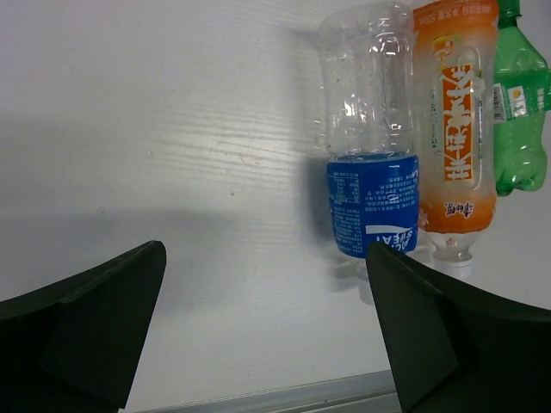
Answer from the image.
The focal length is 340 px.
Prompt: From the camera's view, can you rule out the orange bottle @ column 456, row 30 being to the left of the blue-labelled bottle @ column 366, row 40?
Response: yes

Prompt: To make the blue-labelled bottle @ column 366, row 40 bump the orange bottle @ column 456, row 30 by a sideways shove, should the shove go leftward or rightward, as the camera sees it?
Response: rightward

